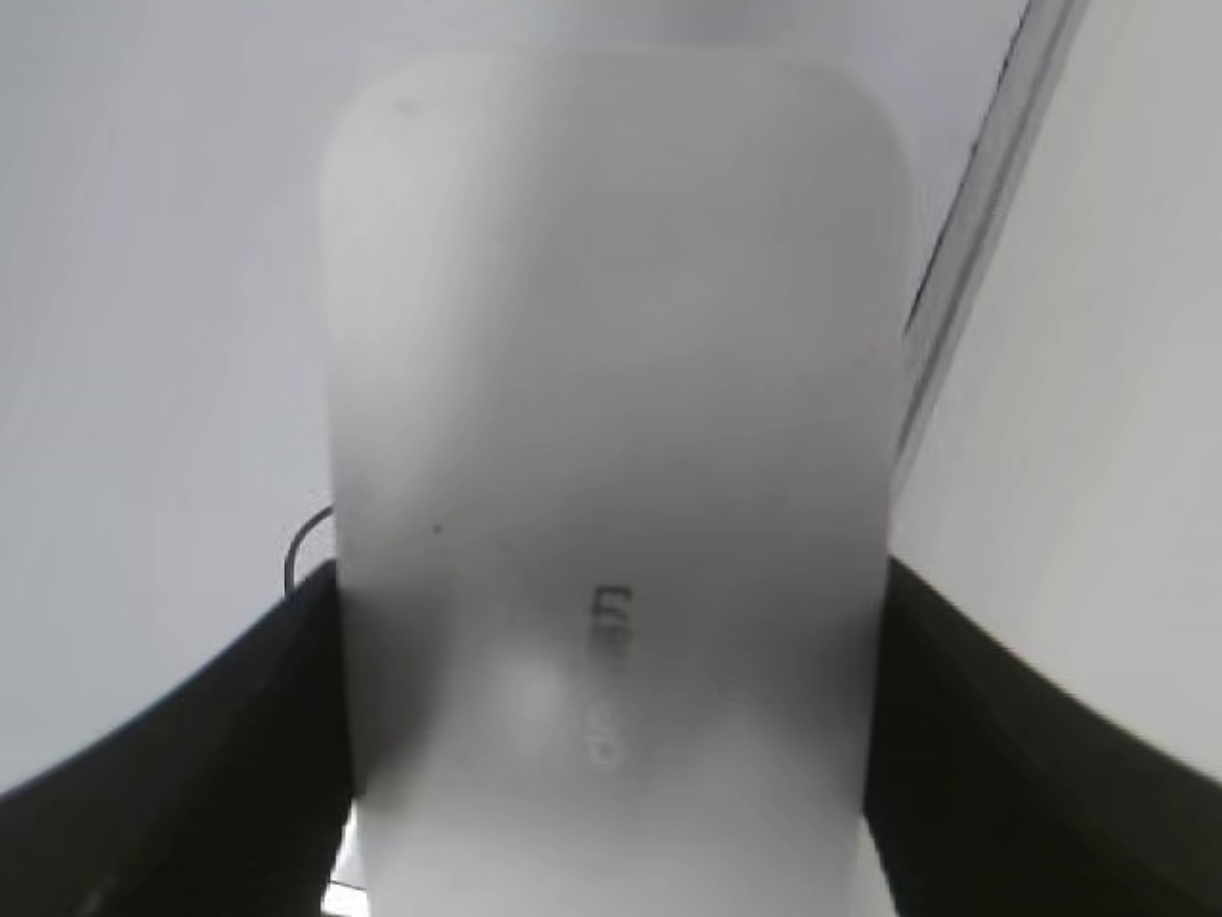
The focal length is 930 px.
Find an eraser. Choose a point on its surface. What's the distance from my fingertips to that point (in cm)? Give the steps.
Where the fingertips would meet: pixel (606, 620), depth: about 12.1 cm
Eraser: pixel (613, 497), depth: about 9.8 cm
Forward = object depth - fingertip depth = 9.8 - 12.1 = -2.3 cm
Right of the fingertips: about 0.1 cm
Down from the fingertips: about -1.8 cm
Distance = sqrt(forward^2 + right^2 + down^2) = sqrt((-2.3)^2 + 0.1^2 + (-1.8)^2) = 2.9 cm
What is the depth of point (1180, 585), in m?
0.334
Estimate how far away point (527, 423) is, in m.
0.096
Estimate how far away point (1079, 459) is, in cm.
32.7
